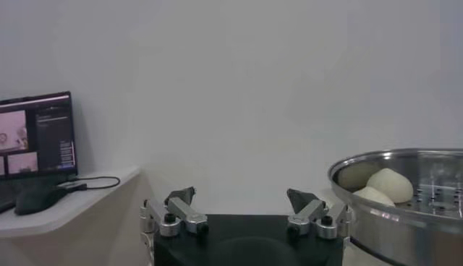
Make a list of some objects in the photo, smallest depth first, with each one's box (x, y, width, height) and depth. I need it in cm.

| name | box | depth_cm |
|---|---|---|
| metal steamer pot | [328, 149, 135, 117] | 24.9 |
| white steamed bun | [354, 186, 41, 21] | 37.2 |
| white steamed bun | [367, 168, 46, 35] | 42.6 |
| black computer mouse | [14, 186, 58, 29] | 47.3 |
| black laptop | [0, 92, 77, 121] | 71.7 |

